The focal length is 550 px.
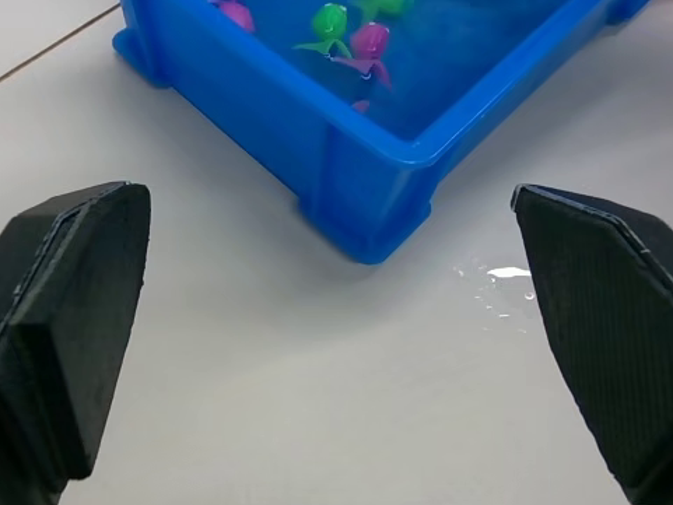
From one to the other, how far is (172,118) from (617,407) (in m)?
0.24

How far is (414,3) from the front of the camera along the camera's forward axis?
0.29 meters

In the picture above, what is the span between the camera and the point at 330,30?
270 millimetres

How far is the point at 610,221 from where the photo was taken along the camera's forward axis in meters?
0.08

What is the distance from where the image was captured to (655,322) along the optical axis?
6.7cm

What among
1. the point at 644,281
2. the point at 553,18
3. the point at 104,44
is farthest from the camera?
the point at 104,44

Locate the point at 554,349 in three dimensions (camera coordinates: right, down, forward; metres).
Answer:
(0.034, 0.015, 0.090)

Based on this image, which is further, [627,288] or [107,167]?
[107,167]

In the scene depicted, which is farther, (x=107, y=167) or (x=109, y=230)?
(x=107, y=167)

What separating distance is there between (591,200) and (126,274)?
0.07 meters

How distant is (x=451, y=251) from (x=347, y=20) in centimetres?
13.2

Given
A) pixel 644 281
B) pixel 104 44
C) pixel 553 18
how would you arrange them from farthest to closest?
pixel 104 44
pixel 553 18
pixel 644 281

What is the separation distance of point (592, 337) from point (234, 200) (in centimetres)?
19.1

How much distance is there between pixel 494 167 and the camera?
10.56 inches

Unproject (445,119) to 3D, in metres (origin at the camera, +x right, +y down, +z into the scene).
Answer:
(0.036, -0.044, 0.183)

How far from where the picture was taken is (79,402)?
64mm

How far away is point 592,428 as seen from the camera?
0.08m

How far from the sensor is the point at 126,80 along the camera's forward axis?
0.27 meters

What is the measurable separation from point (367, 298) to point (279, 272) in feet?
0.13

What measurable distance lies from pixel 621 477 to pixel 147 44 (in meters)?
0.25

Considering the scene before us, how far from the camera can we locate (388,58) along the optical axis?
0.28 m

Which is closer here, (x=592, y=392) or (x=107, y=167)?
(x=592, y=392)

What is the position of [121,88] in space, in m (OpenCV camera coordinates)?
(-0.111, -0.084, 0.271)
